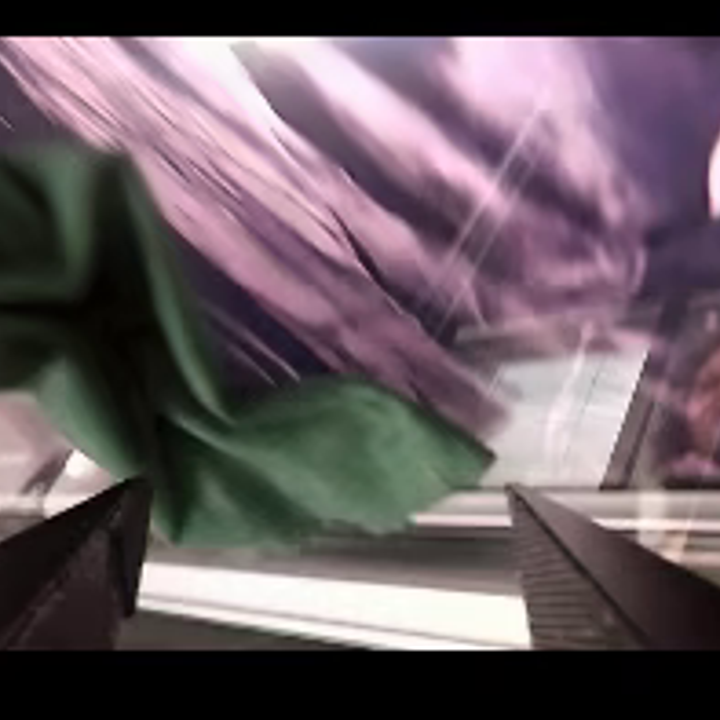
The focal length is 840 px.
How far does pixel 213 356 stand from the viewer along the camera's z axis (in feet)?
0.820

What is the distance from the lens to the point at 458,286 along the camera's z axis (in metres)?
0.192

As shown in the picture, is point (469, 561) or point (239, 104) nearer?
point (239, 104)

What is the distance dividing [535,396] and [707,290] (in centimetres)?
5.1

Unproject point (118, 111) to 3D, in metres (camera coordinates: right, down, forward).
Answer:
(-0.058, -0.059, 0.199)

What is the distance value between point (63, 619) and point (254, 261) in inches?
4.48

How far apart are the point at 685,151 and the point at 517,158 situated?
0.097 ft

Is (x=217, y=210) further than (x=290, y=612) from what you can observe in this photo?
No

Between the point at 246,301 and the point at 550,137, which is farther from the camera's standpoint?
the point at 246,301

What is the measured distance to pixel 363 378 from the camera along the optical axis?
0.749 ft

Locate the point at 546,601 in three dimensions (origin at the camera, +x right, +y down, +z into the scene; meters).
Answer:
(0.032, 0.042, 0.147)

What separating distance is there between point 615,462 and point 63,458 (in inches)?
8.95

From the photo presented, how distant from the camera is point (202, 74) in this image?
182 millimetres

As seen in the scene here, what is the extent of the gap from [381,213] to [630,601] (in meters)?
0.101

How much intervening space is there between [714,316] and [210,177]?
115 mm

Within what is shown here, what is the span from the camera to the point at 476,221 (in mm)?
178

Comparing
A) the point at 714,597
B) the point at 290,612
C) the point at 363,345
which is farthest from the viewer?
the point at 290,612

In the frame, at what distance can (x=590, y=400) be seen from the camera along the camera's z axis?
0.200 m

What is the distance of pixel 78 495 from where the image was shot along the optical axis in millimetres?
358

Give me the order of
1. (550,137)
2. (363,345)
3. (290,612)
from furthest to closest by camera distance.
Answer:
(290,612) → (363,345) → (550,137)

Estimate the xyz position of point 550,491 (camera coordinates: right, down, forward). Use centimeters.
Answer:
(5.1, 3.6, 22.8)

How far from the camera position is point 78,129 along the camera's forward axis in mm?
208

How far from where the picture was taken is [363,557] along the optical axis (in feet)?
0.969
